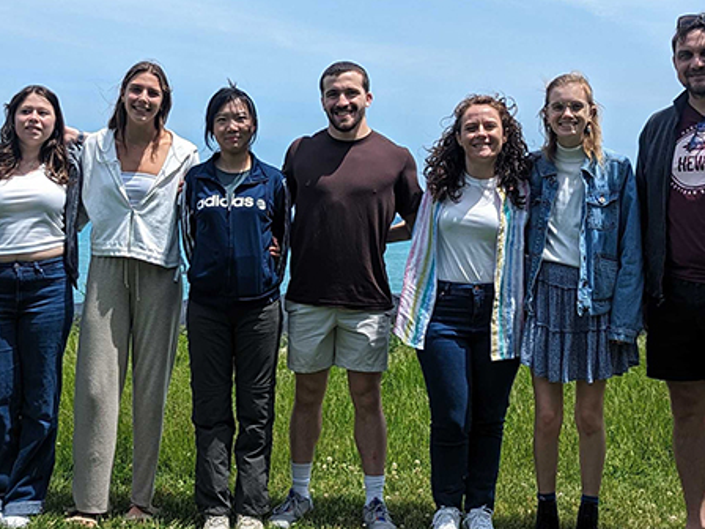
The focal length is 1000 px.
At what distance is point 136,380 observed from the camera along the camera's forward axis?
540 cm

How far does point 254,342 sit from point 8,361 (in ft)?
4.24

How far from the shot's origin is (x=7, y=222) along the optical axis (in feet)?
16.7

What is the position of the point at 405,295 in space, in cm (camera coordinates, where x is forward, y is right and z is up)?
(515, 27, -16)

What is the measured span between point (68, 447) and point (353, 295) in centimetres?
268

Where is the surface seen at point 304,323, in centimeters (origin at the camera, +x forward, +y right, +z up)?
(524, -25, -31)

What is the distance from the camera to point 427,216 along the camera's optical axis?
16.9 ft

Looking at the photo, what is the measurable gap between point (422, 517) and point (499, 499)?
667mm

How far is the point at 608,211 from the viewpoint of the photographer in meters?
4.88

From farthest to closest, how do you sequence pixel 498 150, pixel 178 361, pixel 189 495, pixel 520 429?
pixel 178 361 → pixel 520 429 → pixel 189 495 → pixel 498 150

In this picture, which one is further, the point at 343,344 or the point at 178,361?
the point at 178,361

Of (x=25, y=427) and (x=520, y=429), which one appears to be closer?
(x=25, y=427)

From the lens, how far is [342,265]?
5.13 metres

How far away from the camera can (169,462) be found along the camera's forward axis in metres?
6.60

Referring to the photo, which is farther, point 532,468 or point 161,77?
point 532,468

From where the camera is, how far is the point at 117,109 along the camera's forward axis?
5.30m

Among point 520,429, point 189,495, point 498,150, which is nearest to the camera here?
point 498,150

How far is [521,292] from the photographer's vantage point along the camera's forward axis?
499 cm

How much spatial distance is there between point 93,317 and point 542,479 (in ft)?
8.15

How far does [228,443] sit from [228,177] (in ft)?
4.71

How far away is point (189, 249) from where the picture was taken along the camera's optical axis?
5.22 m

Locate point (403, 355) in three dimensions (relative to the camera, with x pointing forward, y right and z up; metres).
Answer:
(9.87, 0.50, -0.89)

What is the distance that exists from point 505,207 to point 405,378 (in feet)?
12.6
